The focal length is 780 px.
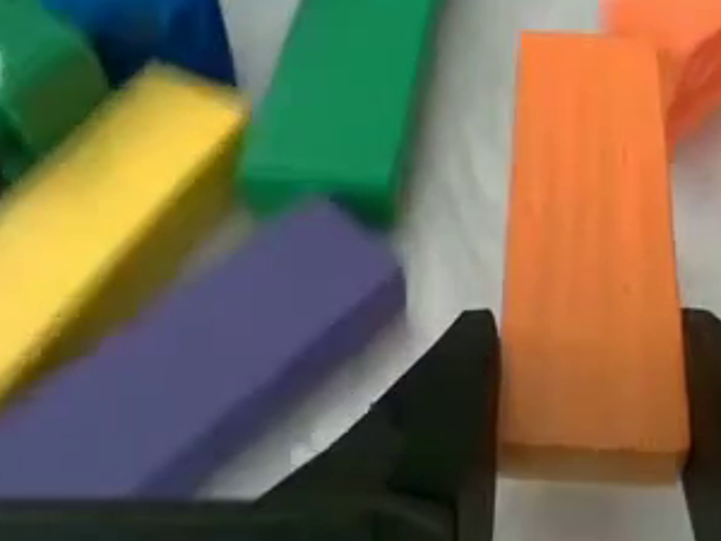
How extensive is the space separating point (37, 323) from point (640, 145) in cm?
9.8

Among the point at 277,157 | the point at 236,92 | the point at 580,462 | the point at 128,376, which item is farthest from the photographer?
the point at 236,92

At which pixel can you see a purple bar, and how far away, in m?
(171, 383), 0.126 m

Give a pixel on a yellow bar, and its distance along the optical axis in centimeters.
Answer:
(51, 270), 13.7 centimeters

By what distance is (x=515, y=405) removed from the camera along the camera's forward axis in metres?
0.091

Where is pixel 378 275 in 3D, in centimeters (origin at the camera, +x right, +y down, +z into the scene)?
(0.3, 0.1, 13.3)

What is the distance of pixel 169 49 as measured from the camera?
157 millimetres

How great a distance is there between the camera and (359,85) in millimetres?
158

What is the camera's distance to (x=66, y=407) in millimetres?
125

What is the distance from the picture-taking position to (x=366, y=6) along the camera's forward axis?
6.73 inches

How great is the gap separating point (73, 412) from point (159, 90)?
65mm

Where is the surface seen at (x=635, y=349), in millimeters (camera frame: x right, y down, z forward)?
(34, 10, 92)

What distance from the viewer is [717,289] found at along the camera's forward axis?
5.69 inches

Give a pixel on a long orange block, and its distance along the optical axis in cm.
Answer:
(592, 236), 10.2 cm

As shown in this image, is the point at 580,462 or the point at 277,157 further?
the point at 277,157

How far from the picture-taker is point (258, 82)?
0.594 feet

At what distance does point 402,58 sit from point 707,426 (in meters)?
0.106

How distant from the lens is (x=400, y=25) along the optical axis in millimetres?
166

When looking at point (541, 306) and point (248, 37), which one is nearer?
point (541, 306)

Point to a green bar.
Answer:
(347, 61)

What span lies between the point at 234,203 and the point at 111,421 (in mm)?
53
